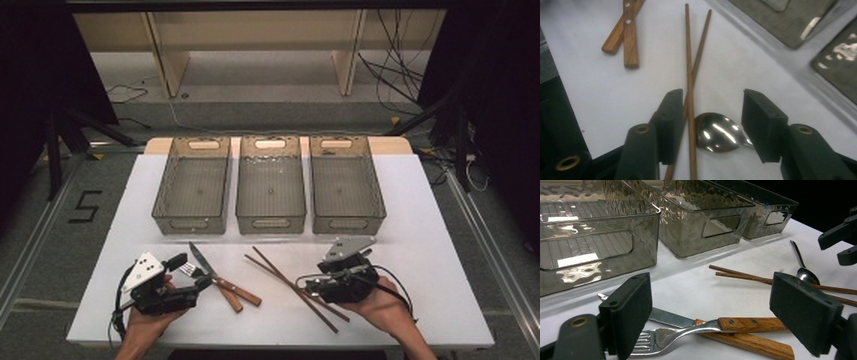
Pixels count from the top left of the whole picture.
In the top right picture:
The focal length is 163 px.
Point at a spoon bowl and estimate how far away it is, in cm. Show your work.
Location: (719, 133)
Opposite edges: (723, 115), (724, 151)
Span in pixels = √((724 - 723)² + (151 - 115)²) = 36 px
Physical span ≈ 3.5 cm
Depth = focal length · physical span / span in pixels = 163 · 3.5 / 36 = 15.8 cm
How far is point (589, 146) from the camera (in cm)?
15.8
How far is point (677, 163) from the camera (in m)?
0.150
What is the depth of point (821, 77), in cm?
17.9
